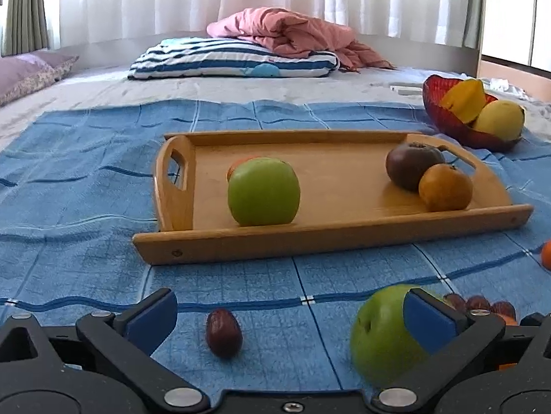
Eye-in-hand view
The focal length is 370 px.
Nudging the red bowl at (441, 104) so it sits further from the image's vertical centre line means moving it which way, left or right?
right
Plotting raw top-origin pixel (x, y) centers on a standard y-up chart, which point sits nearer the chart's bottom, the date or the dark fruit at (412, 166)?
the dark fruit
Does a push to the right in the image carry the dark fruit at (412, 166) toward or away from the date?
away from
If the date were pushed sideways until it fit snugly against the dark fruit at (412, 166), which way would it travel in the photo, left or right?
right
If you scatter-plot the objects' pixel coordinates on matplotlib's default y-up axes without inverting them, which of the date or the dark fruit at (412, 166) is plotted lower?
the dark fruit
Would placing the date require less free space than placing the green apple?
yes
